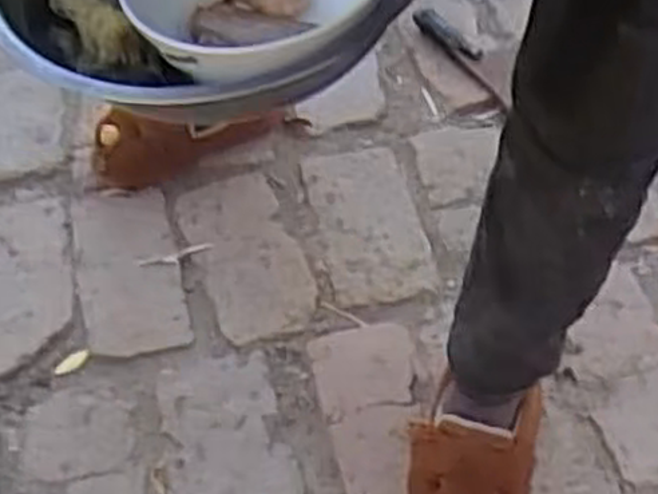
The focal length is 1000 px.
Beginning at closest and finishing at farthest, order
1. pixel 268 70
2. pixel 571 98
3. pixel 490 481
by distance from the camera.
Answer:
pixel 268 70
pixel 571 98
pixel 490 481

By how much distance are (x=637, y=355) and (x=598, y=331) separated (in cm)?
4.5

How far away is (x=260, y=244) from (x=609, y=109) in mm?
614

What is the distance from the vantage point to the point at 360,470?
0.943 metres

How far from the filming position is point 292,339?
1.044 metres

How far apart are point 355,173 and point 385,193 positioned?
0.160 ft

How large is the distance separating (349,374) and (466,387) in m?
0.147

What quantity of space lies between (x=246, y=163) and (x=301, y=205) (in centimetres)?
9.8

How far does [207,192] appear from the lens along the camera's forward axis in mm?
1173

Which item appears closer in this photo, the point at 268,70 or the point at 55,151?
the point at 268,70

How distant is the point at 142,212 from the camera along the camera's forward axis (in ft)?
3.801

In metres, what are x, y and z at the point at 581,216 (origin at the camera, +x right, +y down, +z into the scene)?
(0.166, -0.020, 0.660)

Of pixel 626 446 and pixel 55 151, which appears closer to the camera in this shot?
pixel 626 446

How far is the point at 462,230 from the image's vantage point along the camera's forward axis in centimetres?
112.7

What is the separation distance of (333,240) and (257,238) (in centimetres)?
8.5

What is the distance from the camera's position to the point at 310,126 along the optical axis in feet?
4.050

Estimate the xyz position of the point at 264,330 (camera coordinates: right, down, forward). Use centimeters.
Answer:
(-6.7, 8.5, 104.8)

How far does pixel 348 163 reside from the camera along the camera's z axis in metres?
1.203

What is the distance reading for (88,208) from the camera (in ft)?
3.806

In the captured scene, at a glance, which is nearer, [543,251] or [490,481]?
[543,251]

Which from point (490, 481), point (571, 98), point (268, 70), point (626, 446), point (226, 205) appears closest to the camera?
point (268, 70)

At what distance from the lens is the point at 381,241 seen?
3.651ft

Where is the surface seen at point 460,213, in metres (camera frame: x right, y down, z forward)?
(0.150, -0.038, 1.141)
